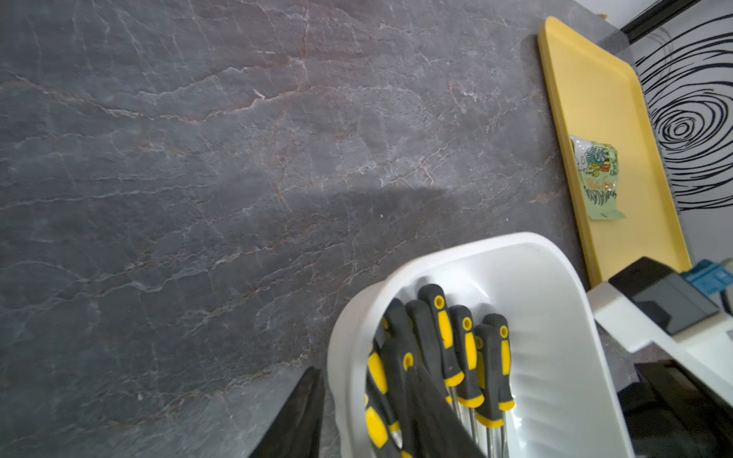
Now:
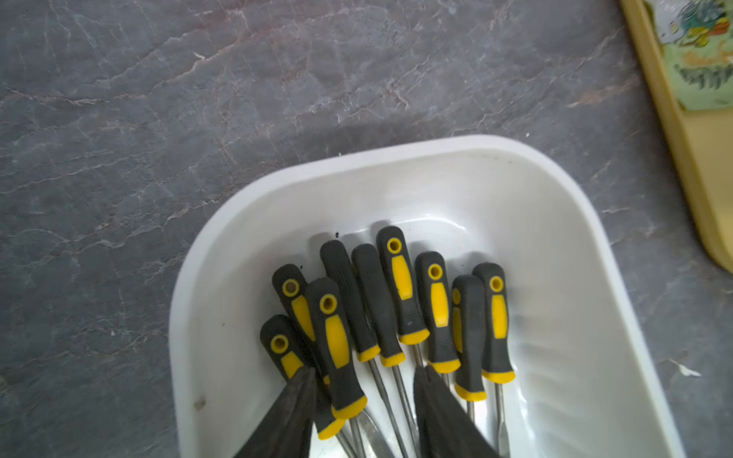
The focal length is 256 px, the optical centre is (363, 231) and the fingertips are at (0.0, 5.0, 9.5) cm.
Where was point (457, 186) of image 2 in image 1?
[484, 260]
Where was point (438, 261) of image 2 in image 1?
[468, 315]
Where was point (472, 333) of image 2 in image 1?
[492, 372]
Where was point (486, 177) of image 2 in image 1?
[514, 257]
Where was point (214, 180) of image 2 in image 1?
[268, 226]
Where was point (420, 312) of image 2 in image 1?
[455, 357]
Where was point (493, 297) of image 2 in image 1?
[502, 342]
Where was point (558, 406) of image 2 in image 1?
[545, 421]
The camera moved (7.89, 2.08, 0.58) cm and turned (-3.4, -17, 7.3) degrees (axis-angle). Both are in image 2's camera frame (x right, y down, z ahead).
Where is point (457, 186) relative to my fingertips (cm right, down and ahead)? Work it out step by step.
Same point in image 1: (484, 260)
Lens distortion: small
With the camera's turn undone = (484, 260) rotated by (3.4, 17, -7.3) degrees = (598, 225)
Parallax in x = 598 - 457 = 141 px
Pixels from centre = 598 - 363 = 235 px
Depth = (focal length * move right - pixels from centre * move ahead) / parallax = (256 * 7.89 - 235 * 0.58) / 141 = (2019.84 - 136.3) / 141 = 1883.54 / 141 = 13.4 cm
Right of the camera ≈ 4.8 cm
Down from the camera ≈ -2.2 cm
Offset = (right, down, depth) - fingertips = (4.8, -2.2, 13.4) - (0.0, 5.0, 9.5) = (4.8, -7.2, 3.9) cm
Is that point where the fingertips would close? no
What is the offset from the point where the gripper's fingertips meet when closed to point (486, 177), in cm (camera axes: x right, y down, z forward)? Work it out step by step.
Same point in image 1: (514, 257)
Lens distortion: small
With the camera's turn undone = (514, 257) rotated by (3.4, 17, -7.3) degrees = (644, 216)
Parallax in x = 644 - 486 = 158 px
Pixels from centre = 644 - 363 = 281 px
Depth = (focal length * move right - pixels from centre * move ahead) / parallax = (256 * 7.89 - 281 * 0.58) / 158 = (2019.84 - 162.98) / 158 = 1856.86 / 158 = 11.8 cm
Right of the camera ≈ 5.7 cm
Down from the camera ≈ -2.3 cm
Offset = (right, down, depth) - fingertips = (5.7, -2.3, 11.8) - (0.0, 5.0, 9.5) = (5.7, -7.3, 2.3) cm
Is that point where the fingertips would close? no
